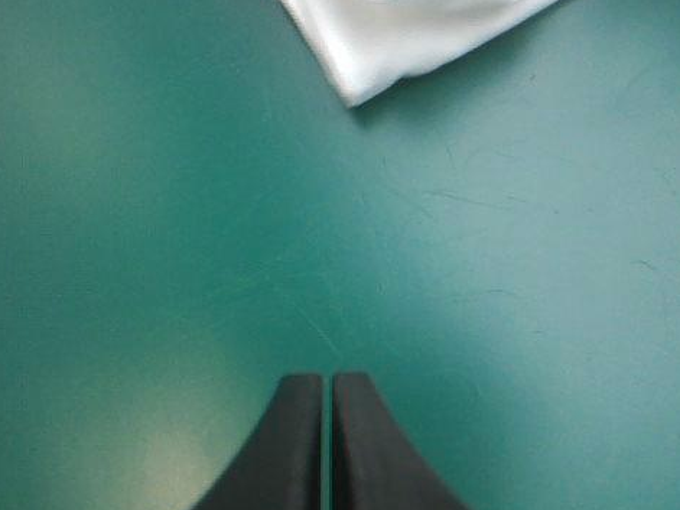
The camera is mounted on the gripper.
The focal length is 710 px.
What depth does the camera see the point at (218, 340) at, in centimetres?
33.3cm
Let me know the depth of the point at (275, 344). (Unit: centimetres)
32.8cm
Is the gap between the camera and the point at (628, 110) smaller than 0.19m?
No
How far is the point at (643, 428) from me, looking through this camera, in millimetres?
301mm
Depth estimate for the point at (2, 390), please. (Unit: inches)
13.7in
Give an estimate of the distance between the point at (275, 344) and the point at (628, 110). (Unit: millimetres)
187mm
